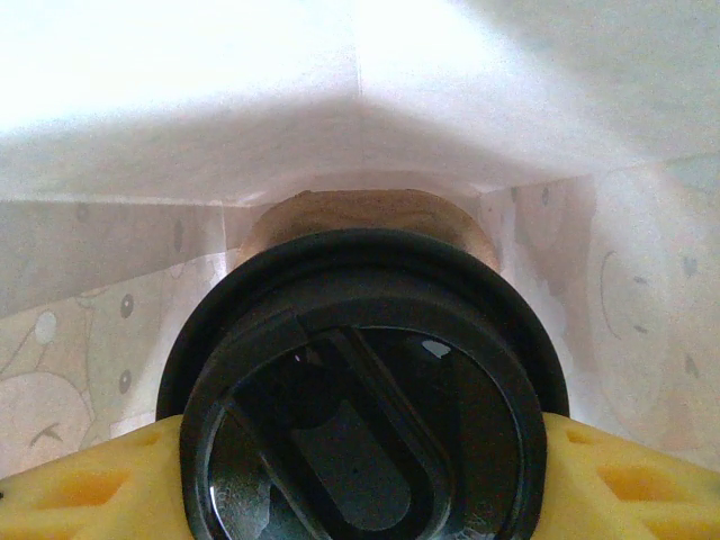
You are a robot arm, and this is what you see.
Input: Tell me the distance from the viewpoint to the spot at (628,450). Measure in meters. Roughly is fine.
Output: About 0.07 m.
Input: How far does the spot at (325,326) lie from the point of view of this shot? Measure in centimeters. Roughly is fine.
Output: About 7 cm.
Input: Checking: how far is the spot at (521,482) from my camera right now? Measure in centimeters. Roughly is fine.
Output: About 8 cm.
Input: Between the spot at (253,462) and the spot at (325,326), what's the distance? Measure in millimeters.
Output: About 27 mm.
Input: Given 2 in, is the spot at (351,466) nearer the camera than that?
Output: No.
